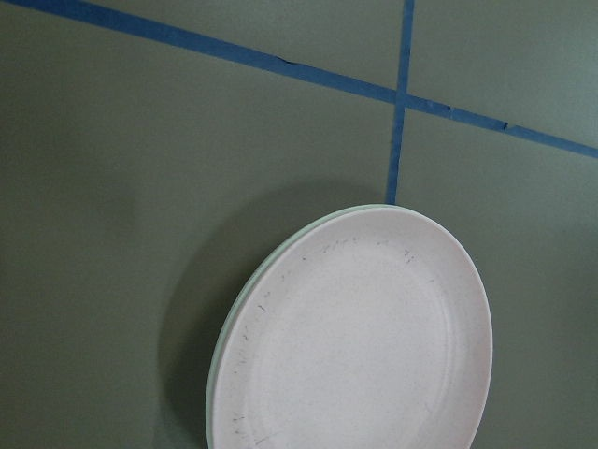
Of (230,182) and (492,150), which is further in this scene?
(492,150)

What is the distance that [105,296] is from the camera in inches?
9.12

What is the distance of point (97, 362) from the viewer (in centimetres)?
23.3

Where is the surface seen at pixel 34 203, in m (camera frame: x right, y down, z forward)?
(-0.129, -0.011, 0.211)

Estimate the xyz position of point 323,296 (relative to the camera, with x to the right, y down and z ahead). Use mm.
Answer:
(16, 45, 286)

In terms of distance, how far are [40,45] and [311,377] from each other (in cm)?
24.2

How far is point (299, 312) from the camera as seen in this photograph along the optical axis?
278 mm

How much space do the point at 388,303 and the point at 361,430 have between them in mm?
93

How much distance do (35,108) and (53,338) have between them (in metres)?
0.11

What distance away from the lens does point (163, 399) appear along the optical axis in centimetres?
25.2

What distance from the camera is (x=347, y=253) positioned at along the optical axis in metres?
0.29

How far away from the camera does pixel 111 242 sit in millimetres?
231

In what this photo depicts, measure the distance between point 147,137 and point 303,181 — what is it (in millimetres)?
101

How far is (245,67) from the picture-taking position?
0.26 metres

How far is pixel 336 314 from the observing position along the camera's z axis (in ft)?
0.96

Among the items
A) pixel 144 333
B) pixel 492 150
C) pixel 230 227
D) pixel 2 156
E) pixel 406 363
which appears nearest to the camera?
pixel 2 156

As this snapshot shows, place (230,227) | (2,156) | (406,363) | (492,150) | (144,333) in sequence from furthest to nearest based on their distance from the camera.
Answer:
(492,150), (406,363), (230,227), (144,333), (2,156)

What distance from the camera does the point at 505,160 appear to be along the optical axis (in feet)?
1.29

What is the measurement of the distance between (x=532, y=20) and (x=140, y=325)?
41.8 cm

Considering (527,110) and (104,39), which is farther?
(527,110)

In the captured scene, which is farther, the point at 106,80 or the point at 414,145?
the point at 414,145

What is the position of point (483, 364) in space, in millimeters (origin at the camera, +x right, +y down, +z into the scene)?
(149, 111, 351)

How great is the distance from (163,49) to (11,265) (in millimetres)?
134
